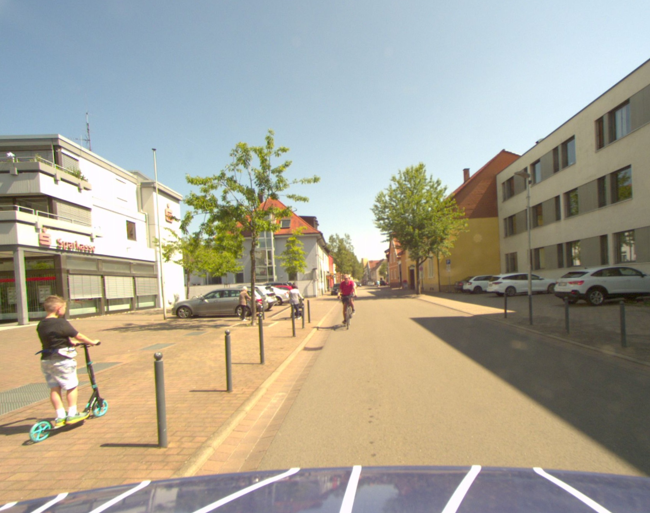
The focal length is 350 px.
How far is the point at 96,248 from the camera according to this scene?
21.2m

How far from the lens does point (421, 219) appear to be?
27533 millimetres

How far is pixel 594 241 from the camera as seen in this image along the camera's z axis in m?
19.4

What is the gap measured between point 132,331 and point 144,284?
12.5 meters

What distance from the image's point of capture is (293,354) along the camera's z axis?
8559 mm

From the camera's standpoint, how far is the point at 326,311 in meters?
20.2

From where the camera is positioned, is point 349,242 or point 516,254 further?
point 349,242

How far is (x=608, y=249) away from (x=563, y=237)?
12.6 feet

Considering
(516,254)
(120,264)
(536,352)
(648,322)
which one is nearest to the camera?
(536,352)

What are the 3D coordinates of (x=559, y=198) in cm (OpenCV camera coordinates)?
(1619, -394, 2330)

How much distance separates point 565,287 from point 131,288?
24655 mm

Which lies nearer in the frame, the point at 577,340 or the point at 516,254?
the point at 577,340

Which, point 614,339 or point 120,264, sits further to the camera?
point 120,264

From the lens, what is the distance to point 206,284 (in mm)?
46092

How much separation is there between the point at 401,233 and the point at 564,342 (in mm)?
23480

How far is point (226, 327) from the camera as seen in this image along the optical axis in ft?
47.7

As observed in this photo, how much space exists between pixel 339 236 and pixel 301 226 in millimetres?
6493

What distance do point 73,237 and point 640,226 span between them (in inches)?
1121

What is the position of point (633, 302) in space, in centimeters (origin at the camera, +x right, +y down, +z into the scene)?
(1352, 197, 1403)

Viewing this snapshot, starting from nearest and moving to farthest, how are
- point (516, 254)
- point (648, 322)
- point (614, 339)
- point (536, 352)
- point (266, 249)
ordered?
point (536, 352) → point (614, 339) → point (648, 322) → point (516, 254) → point (266, 249)

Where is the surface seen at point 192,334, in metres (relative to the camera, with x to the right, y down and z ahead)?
(-4.61, 2.82, 12.77)

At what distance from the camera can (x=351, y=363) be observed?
282 inches

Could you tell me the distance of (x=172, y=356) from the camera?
352 inches
